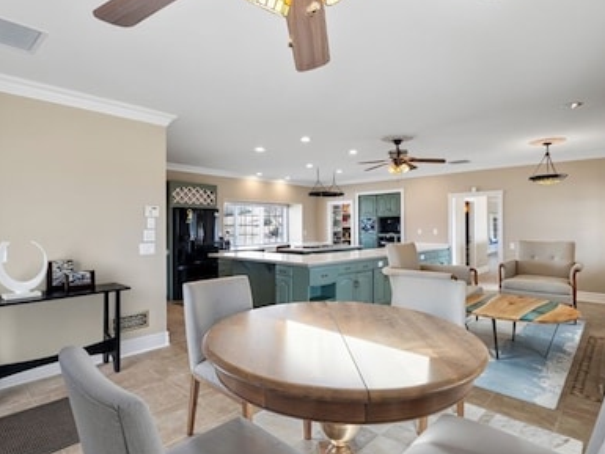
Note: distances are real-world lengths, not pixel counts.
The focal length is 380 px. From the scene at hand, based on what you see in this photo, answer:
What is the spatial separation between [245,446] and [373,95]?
9.88 feet

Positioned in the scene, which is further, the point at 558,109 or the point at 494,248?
the point at 494,248

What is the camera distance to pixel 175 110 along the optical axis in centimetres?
385

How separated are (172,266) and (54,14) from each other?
501 cm

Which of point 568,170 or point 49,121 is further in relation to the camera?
point 568,170

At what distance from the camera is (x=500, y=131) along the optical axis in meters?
4.79

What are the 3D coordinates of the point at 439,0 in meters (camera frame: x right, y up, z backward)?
(0.72, 1.19, -1.99)

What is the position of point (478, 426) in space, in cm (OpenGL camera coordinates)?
(66, -75, -146)

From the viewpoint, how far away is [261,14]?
211 centimetres

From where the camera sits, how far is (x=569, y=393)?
2913mm

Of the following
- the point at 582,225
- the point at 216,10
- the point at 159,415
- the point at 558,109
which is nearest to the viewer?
the point at 216,10

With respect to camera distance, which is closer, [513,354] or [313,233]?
[513,354]

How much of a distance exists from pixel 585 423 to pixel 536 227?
517 cm

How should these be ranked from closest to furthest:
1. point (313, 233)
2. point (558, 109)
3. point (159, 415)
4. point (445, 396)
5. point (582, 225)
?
point (445, 396) → point (159, 415) → point (558, 109) → point (582, 225) → point (313, 233)

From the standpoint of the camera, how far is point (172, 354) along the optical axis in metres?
3.82

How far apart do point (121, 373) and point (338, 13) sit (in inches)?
129

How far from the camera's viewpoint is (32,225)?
3186 mm

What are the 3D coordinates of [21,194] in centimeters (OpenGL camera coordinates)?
(-232, 27, -313)

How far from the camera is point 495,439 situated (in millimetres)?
1379

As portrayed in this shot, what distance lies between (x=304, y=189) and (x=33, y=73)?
24.1 feet

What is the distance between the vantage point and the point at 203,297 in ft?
7.57

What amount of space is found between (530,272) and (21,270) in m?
6.39

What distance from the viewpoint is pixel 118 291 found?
3.36m
